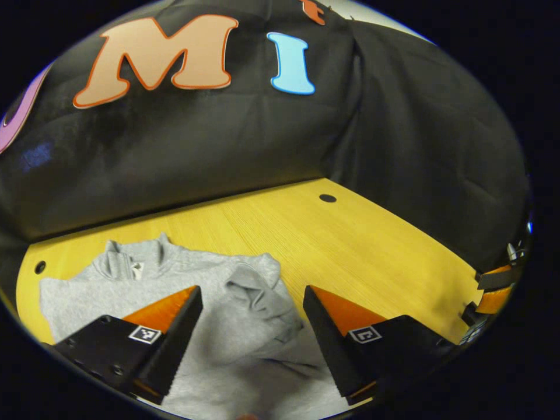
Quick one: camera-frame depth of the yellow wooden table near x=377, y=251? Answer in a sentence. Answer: The yellow wooden table near x=377, y=251 is at a depth of 326 mm.
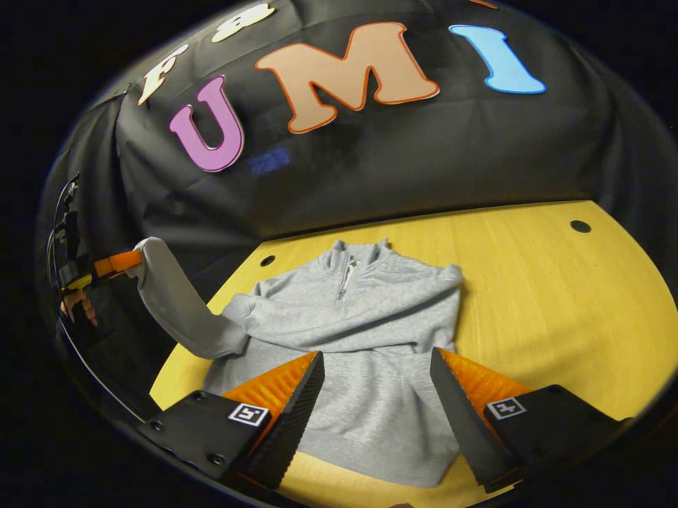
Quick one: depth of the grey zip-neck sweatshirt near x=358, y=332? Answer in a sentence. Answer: The grey zip-neck sweatshirt near x=358, y=332 is at a depth of 308 mm.
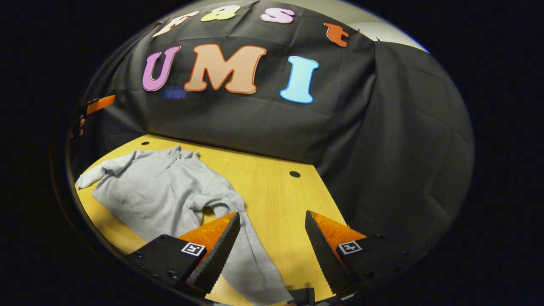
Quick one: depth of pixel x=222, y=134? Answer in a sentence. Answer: Pixel x=222, y=134 is at a depth of 681 mm.
